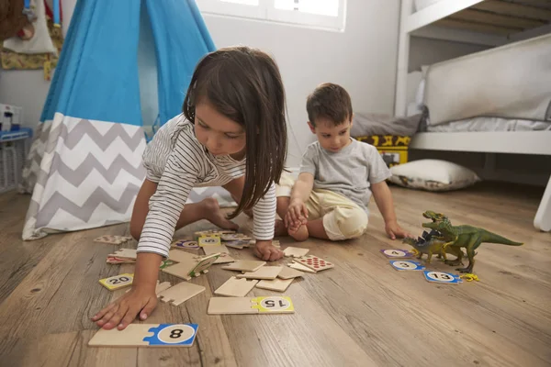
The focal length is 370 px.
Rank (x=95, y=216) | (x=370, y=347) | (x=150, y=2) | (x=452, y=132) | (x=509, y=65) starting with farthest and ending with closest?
(x=452, y=132) → (x=509, y=65) → (x=150, y=2) → (x=95, y=216) → (x=370, y=347)

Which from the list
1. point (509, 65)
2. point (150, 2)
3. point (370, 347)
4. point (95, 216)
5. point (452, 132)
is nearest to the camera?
point (370, 347)

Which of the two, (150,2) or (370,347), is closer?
(370,347)

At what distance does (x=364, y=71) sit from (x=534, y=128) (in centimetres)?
108

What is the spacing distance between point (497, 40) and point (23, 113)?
2875 mm

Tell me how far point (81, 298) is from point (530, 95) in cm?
189

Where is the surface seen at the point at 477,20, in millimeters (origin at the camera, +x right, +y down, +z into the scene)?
(1193, -960, 2189)

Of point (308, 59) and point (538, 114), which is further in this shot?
point (308, 59)

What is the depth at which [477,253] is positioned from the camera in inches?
34.5

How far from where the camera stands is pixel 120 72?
1.35 meters

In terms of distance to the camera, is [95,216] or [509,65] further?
[509,65]

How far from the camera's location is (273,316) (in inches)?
23.9

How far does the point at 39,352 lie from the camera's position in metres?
0.49

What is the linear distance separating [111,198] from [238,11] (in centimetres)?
143

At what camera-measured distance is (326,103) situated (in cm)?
106

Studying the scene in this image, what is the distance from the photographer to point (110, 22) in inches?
52.4

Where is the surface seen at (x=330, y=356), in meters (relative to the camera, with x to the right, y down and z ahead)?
(0.07, 0.23, 0.49)

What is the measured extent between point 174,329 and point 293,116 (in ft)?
6.27

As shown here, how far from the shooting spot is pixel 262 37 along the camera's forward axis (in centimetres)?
220

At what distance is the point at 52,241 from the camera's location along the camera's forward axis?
3.28ft

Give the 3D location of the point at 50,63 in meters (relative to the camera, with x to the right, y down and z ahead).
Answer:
(-1.16, -0.62, 1.91)

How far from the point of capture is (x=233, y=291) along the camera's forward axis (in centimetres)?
69

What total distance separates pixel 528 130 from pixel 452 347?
1543 mm
